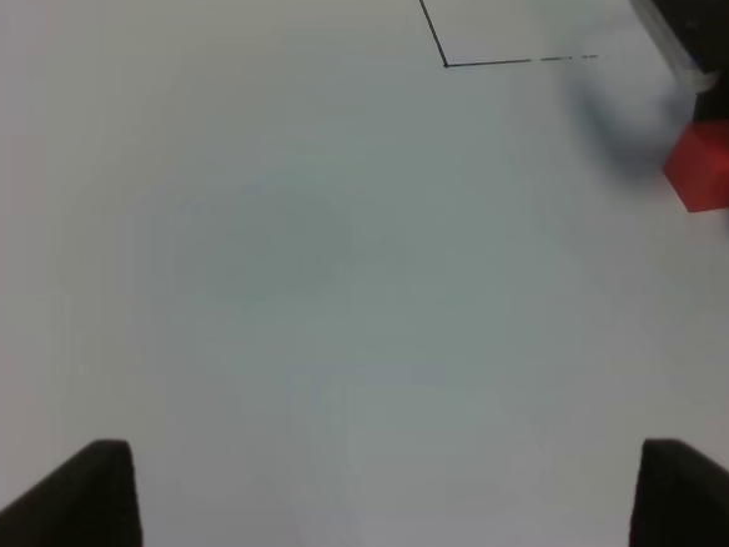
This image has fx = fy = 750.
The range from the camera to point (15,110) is 39.1 cm.
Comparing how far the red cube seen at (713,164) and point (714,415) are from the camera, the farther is the red cube seen at (713,164).
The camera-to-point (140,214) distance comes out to 35.9 cm.
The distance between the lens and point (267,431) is 30.1 cm.
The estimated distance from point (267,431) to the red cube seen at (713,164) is 25.2 cm.
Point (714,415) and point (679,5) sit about 17.9 cm from each other.
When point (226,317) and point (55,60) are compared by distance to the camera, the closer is point (226,317).
